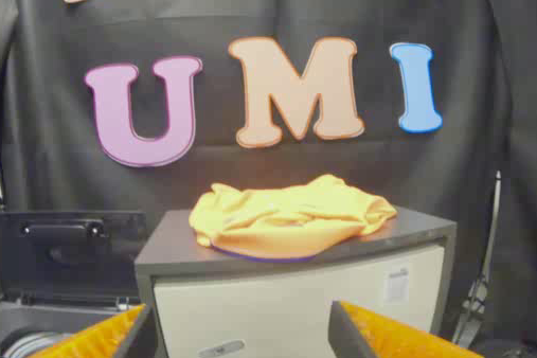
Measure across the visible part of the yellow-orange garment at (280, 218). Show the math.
Actual span ≈ 23.0 cm
Edge pixels: (192, 226), (394, 209)
Span in pixels = sqrt((394 - 192)^2 + (226 - 209)^2) = 203 px
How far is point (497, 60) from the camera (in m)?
0.866
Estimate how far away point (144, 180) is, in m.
0.820
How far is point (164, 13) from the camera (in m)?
0.754
